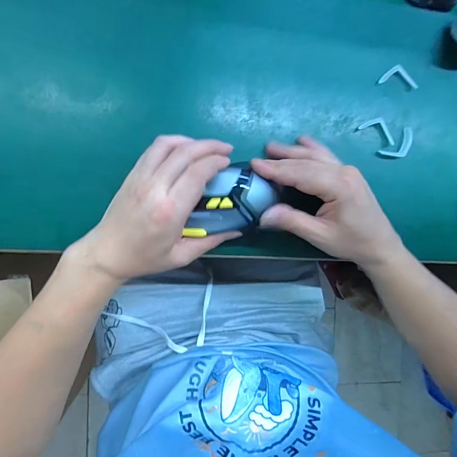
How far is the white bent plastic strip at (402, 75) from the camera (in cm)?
34.4
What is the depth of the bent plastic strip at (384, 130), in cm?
34.3
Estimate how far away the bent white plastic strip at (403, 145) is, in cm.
34.7
